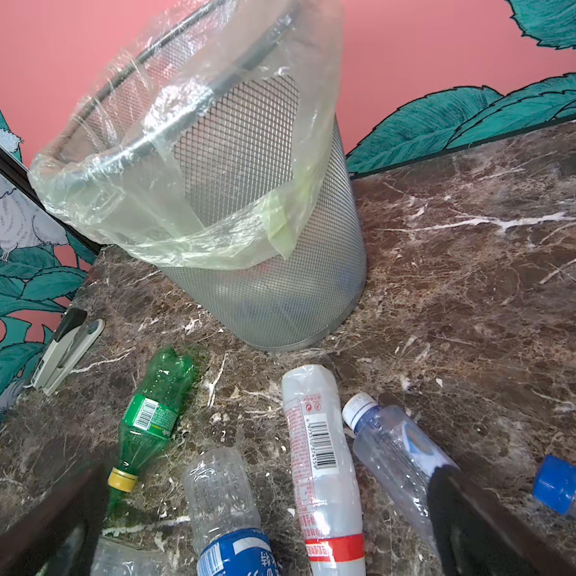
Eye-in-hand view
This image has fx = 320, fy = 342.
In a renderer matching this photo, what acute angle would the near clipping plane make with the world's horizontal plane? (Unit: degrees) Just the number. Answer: 44
